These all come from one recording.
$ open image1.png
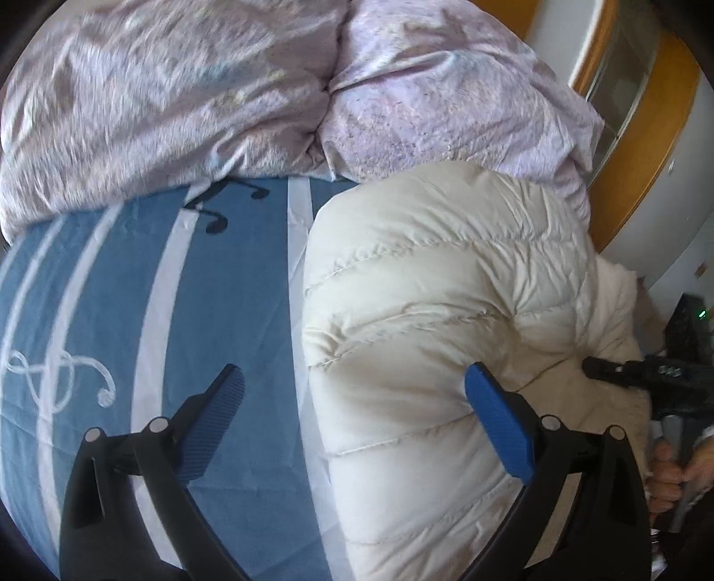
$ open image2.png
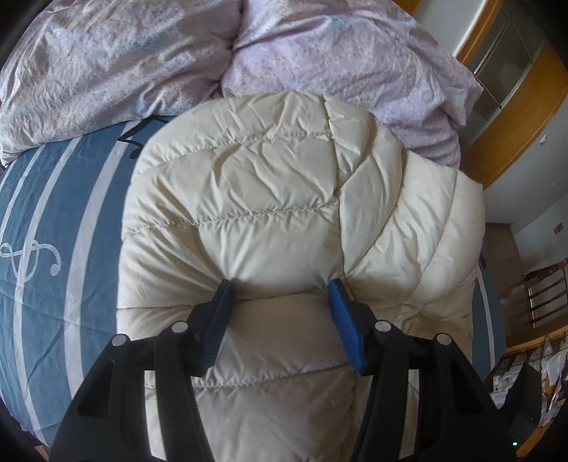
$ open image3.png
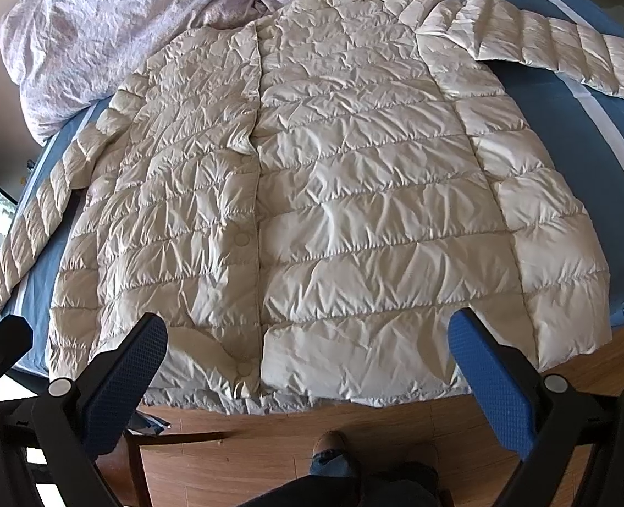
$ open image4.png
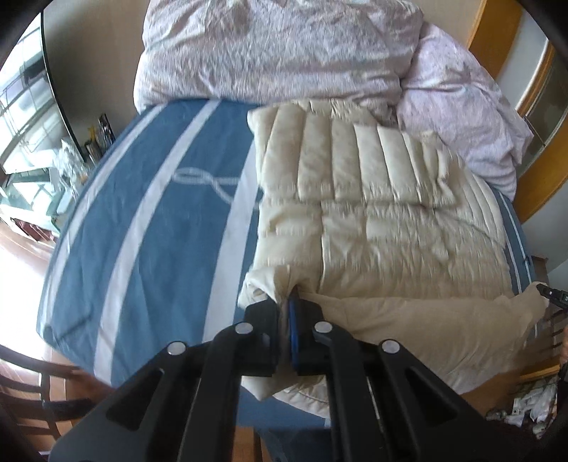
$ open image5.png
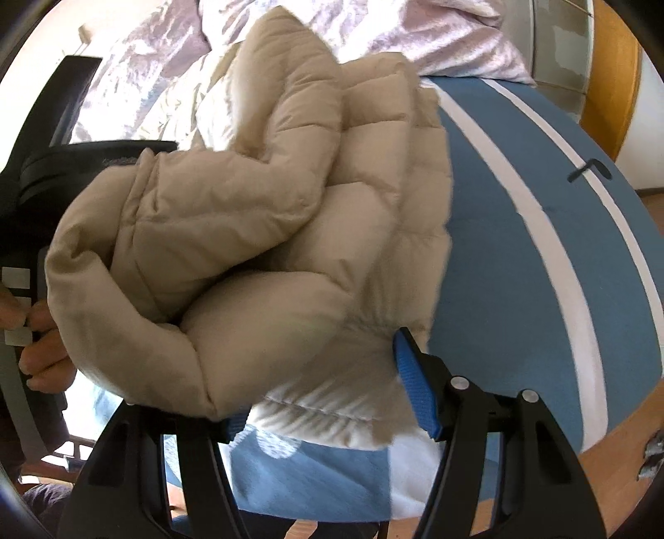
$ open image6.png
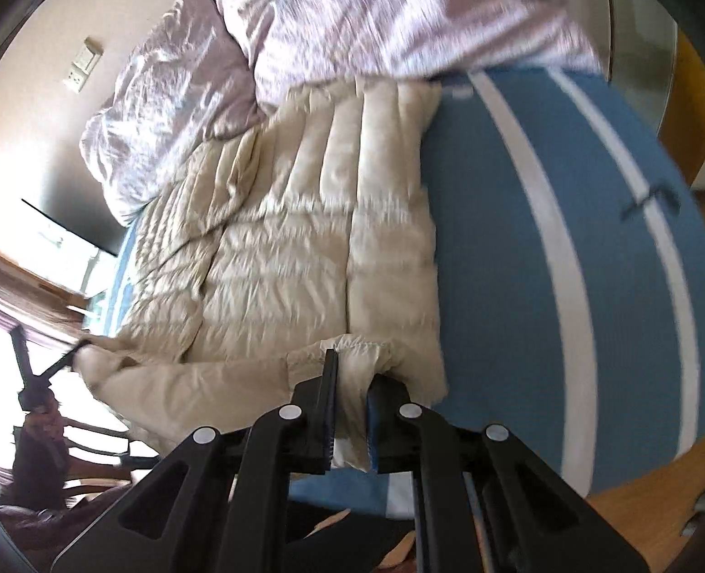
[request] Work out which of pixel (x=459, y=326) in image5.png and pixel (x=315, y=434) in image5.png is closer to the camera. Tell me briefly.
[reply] Pixel (x=315, y=434) in image5.png, by the look of it.
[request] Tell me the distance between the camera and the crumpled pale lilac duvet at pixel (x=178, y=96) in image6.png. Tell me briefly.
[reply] Its depth is about 14.8 in.
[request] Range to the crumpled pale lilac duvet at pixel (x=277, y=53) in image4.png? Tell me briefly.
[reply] Maybe 13.0 in.
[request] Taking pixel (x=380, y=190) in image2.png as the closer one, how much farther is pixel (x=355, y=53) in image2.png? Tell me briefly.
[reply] Approximately 4.9 in.
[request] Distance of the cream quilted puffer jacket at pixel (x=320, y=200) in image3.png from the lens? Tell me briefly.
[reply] Estimated at 11.5 in.
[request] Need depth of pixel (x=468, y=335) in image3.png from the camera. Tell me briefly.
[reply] Somewhere near 4.0 in.
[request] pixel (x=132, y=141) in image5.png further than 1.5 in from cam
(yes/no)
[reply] Yes
